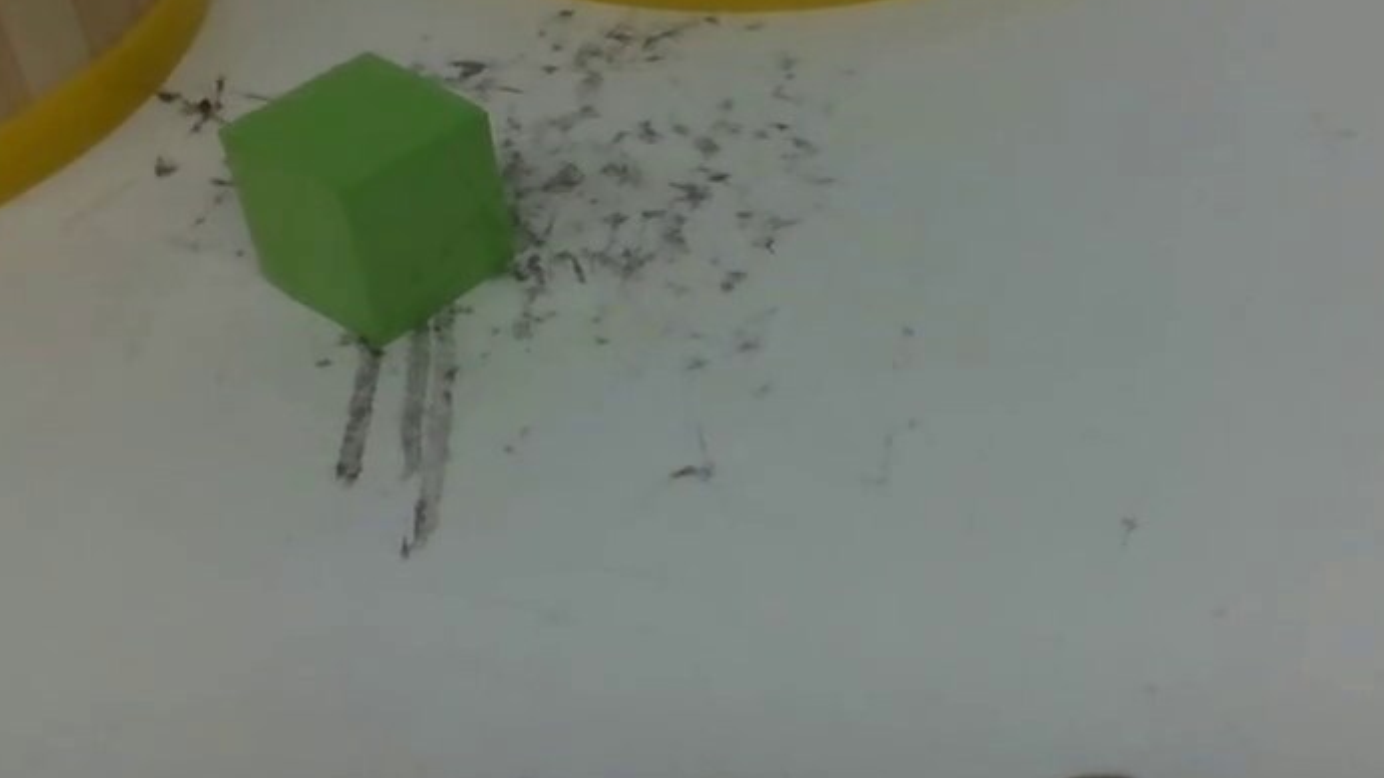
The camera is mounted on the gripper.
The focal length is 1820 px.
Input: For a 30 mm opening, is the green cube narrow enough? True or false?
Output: false
